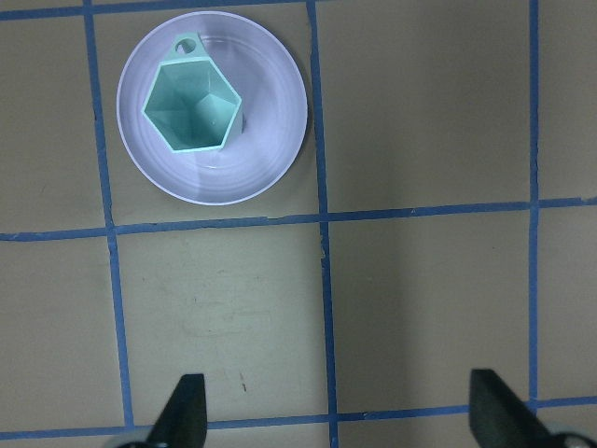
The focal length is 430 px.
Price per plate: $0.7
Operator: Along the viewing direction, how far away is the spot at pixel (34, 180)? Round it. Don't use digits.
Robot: Nineteen inches
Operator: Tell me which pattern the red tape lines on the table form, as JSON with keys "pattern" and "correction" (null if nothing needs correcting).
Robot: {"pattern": "grid", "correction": "The lines are blue, not red."}
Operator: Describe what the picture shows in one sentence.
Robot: A mint-green, five-sided cup with a small looped tab sits on a pale lilac plate, on a beige surface marked with a grid of blue lines, with dark gripper tips at the bottom edge.
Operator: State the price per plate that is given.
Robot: The price per plate is $0.7.
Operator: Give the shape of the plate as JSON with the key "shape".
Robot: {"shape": "round"}
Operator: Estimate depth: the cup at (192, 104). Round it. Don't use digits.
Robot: Eighteen inches
